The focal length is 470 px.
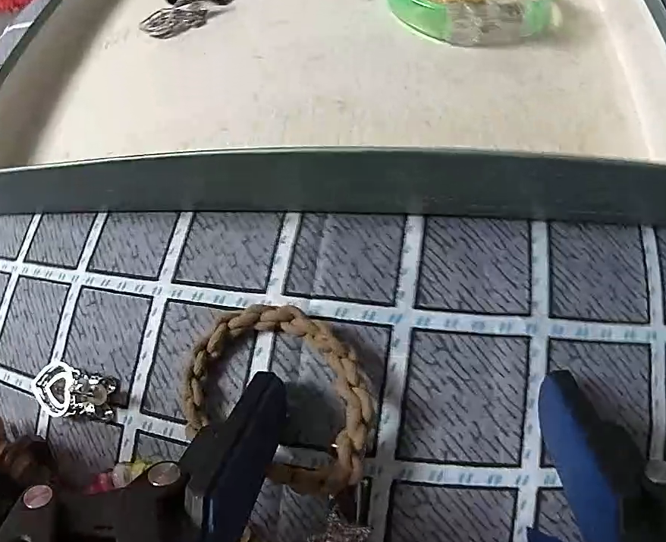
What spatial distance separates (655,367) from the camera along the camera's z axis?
0.366 feet

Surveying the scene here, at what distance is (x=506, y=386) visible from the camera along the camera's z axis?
118mm

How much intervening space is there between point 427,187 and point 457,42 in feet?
0.270

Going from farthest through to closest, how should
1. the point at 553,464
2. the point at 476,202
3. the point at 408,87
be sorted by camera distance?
1. the point at 408,87
2. the point at 476,202
3. the point at 553,464

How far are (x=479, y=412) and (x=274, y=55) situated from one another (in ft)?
0.508

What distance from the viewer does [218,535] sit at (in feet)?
0.236

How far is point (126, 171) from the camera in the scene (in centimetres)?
13.3

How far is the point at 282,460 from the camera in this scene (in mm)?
120

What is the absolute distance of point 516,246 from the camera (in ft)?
0.439

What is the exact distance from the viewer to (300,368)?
5.11 inches

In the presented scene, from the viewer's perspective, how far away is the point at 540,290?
0.127 metres

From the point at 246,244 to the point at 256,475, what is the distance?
7.6cm

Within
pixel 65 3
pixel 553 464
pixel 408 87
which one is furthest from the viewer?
pixel 65 3

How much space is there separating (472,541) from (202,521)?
73 millimetres

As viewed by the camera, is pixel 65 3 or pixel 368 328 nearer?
pixel 368 328

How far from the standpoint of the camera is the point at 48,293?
0.509 ft

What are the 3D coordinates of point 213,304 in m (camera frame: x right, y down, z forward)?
(-0.037, 0.010, 0.142)

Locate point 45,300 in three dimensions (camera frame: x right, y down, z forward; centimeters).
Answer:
(-11.1, 1.2, 15.4)

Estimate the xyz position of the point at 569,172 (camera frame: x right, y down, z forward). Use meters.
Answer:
(0.061, -0.026, 0.109)

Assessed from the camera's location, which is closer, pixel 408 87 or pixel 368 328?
pixel 368 328

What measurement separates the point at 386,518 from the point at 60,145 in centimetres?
19.8

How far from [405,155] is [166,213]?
0.091 meters

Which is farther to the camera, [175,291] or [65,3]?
[65,3]
